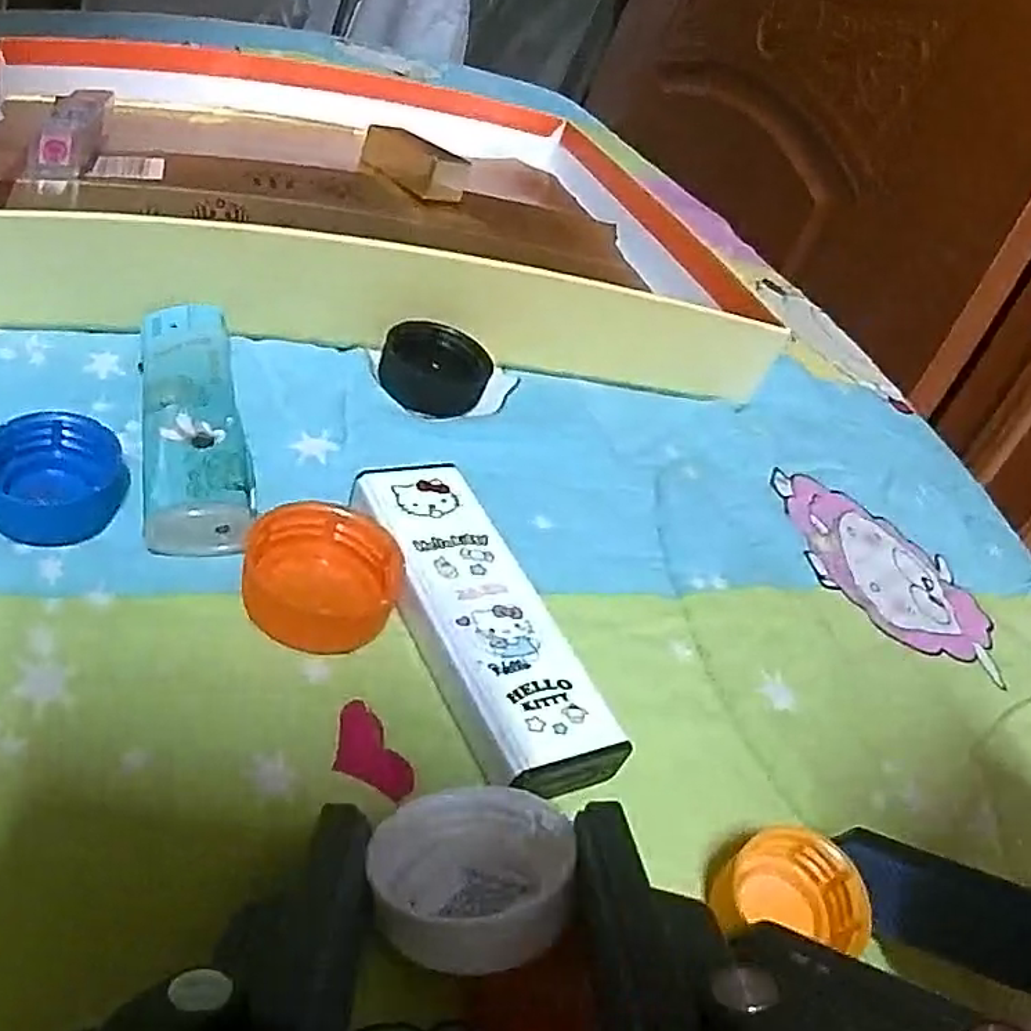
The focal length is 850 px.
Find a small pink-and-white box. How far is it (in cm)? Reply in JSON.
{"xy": [65, 141], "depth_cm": 23.5}
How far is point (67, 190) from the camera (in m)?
0.237
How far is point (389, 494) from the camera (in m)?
0.174
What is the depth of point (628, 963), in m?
0.083
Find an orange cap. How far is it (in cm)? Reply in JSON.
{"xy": [321, 577], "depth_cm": 15.6}
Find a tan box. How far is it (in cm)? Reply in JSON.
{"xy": [418, 165], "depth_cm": 30.2}
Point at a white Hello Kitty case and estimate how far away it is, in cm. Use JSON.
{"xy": [494, 625], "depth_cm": 15.7}
